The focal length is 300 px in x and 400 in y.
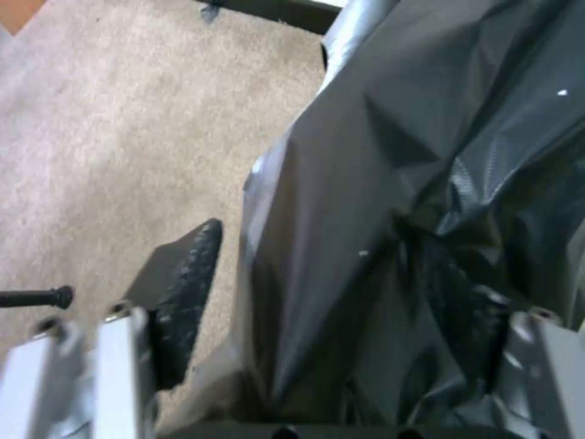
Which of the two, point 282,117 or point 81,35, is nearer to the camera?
point 282,117

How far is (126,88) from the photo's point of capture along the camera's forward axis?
0.82 meters

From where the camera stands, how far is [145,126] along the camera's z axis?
2.442ft

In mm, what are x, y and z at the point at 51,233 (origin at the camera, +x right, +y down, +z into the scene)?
(-579, 24, 714)

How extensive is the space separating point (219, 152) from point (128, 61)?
1.493ft

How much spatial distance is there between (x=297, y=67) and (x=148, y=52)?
1.604 ft

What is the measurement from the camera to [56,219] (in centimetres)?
72.6

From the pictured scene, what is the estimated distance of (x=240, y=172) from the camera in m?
0.60

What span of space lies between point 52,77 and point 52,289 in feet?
2.07

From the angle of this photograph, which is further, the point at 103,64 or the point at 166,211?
the point at 103,64

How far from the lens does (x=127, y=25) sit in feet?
3.06

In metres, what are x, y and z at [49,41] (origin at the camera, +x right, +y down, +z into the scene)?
(-0.856, -0.473, 1.046)

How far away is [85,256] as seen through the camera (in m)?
0.66

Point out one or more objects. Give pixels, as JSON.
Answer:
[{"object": "trash bag", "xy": [390, 183]}]

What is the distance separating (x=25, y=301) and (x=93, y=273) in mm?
123

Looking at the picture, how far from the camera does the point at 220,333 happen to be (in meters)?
0.48

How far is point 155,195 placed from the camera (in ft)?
2.15

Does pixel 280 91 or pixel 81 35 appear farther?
pixel 81 35
